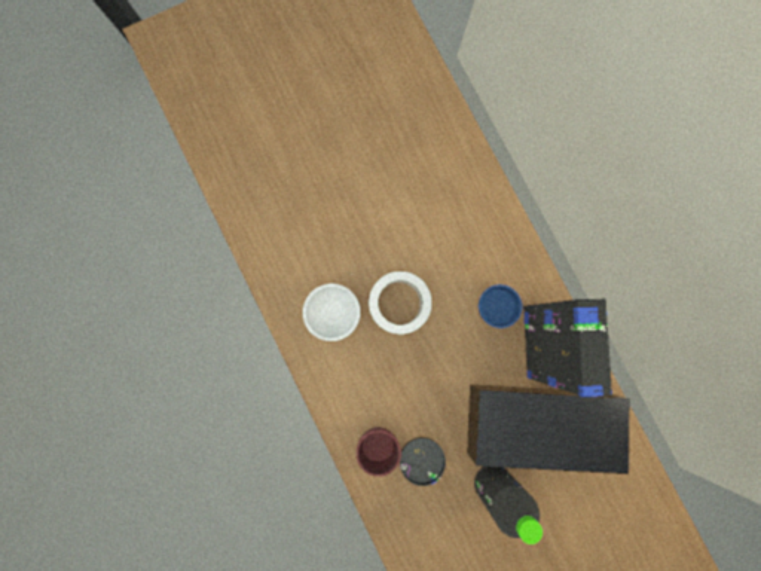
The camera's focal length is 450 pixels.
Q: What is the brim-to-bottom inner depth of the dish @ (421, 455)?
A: 1.2 cm
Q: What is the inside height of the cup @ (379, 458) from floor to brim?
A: 4.9 cm
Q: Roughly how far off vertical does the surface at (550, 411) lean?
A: 90 degrees
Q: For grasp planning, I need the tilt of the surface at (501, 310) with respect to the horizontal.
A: 0 degrees
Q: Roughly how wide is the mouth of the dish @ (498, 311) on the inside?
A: 6.8 cm
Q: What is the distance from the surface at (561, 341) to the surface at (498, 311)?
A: 15.9 cm
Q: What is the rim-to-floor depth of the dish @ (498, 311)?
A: 1.8 cm
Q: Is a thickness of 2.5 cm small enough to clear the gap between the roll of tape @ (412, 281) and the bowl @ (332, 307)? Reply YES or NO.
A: NO
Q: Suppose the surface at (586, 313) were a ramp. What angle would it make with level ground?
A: 2 degrees
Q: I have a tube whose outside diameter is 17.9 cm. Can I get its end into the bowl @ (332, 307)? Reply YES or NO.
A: NO
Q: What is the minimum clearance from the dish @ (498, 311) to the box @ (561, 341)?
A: 1.0 cm
